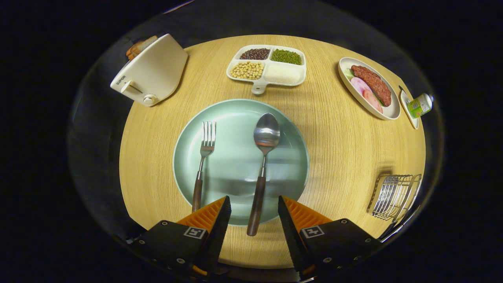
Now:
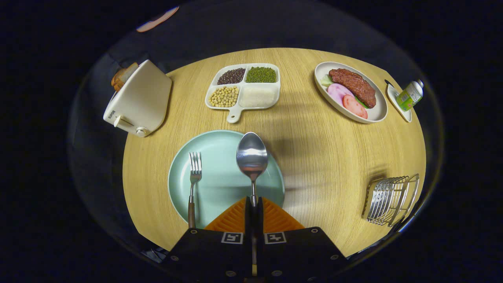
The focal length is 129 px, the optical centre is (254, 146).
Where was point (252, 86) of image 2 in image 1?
[278, 64]
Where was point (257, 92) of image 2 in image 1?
[282, 70]
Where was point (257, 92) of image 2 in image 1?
[283, 71]
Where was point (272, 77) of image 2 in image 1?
[298, 60]
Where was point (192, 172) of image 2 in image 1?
[204, 143]
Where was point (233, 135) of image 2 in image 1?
[255, 106]
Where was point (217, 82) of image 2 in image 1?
[240, 57]
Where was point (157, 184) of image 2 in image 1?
[158, 158]
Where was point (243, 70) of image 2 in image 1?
[267, 50]
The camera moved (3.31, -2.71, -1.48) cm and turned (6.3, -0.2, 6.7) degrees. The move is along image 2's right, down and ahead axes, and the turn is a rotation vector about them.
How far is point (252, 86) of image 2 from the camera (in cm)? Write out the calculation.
In image 1: (278, 64)
Lens distortion: too large to triangulate
Estimated depth ≈ 25.0 cm
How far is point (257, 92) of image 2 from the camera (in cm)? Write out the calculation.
In image 1: (283, 71)
Lens distortion: too large to triangulate
Estimated depth ≈ 24.7 cm
